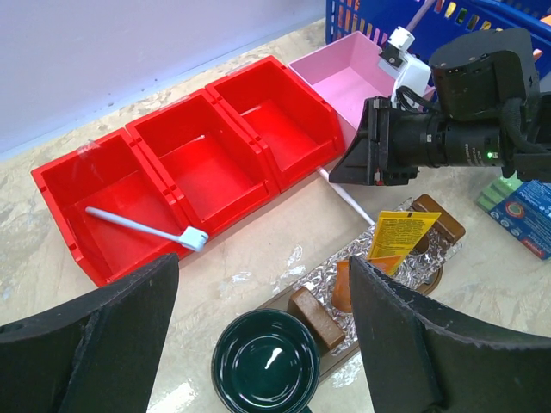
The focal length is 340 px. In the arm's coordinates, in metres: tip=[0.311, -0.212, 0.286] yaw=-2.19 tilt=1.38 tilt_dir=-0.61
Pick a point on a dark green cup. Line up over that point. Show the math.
Dark green cup: pixel (264, 370)
Going straight down, the gripper lands at: (270, 343)
Offset right in the image ≈ -0.006 m
Offset up in the image ≈ -0.023 m
Image right, in the arm's axes = (cos(yaw), sin(yaw)) = (cos(-2.19), sin(-2.19)) = (-0.580, -0.814)
Image up, in the arm's axes = (-sin(yaw), cos(yaw)) = (0.814, -0.580)
Move = offset right × image right + offset up × image up = -0.006 × (-0.580, -0.814) + (-0.023) × (0.814, -0.580) = (-0.015, 0.018) m
Target = tip + move = (0.311, -0.212) + (-0.015, 0.018) = (0.296, -0.194) m
Length of the move = √((-0.015)² + 0.018²) = 0.023 m
Lined up to begin with (within 0.02 m)? 0.023 ≥ 0.02, so no
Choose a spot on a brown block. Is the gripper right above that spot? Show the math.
Brown block: pixel (303, 305)
Going straight down, the gripper lands at: (270, 343)
Offset right in the image ≈ 0.030 m
Offset up in the image ≈ 0.025 m
Image right, in the arm's axes = (cos(yaw), sin(yaw)) = (cos(-2.19), sin(-2.19)) = (-0.580, -0.814)
Image up, in the arm's axes = (-sin(yaw), cos(yaw)) = (0.814, -0.580)
Move = offset right × image right + offset up × image up = 0.030 × (-0.580, -0.814) + 0.025 × (0.814, -0.580) = (0.003, -0.039) m
Target = tip + move = (0.311, -0.212) + (0.003, -0.039) = (0.314, -0.251) m
Length of the move = √(0.003² + (-0.039)²) = 0.039 m
Lined up (within 0.02 m)? 0.039 ≥ 0.02, so no
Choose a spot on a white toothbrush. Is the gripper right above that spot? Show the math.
White toothbrush: pixel (194, 238)
Going straight down, the gripper lands at: (270, 343)
Offset right in the image ≈ -0.088 m
Offset up in the image ≈ 0.109 m
Image right, in the arm's axes = (cos(yaw), sin(yaw)) = (cos(-2.19), sin(-2.19)) = (-0.580, -0.814)
Image up, in the arm's axes = (-sin(yaw), cos(yaw)) = (0.814, -0.580)
Move = offset right × image right + offset up × image up = -0.088 × (-0.580, -0.814) + 0.109 × (0.814, -0.580) = (0.140, 0.008) m
Target = tip + move = (0.311, -0.212) + (0.140, 0.008) = (0.451, -0.204) m
Length of the move = √(0.140² + 0.008²) = 0.140 m
Lined up (within 0.02 m)? 0.140 ≥ 0.02, so no
